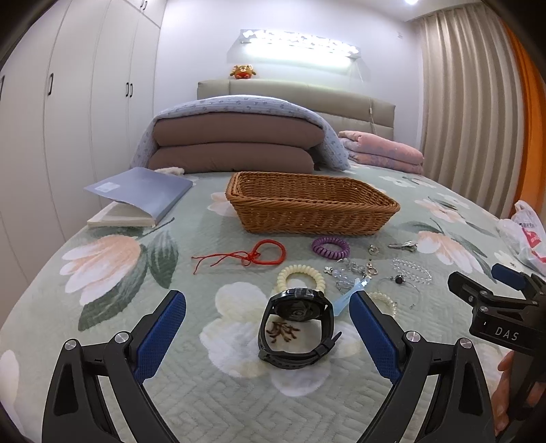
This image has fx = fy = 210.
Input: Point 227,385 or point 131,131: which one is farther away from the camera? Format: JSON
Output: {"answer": "point 131,131"}
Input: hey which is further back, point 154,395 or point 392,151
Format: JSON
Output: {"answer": "point 392,151"}
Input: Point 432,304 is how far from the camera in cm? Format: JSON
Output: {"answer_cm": 19.2}
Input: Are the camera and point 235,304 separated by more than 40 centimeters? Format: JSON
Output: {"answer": false}
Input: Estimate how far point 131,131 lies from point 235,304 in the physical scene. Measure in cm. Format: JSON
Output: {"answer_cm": 183.1}
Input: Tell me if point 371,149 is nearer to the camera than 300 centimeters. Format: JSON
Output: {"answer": true}
